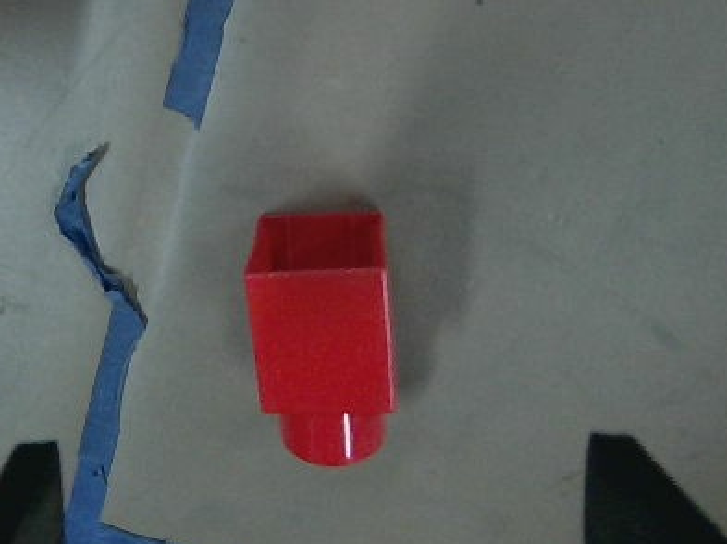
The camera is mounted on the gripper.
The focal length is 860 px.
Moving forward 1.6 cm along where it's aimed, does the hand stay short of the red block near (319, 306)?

yes

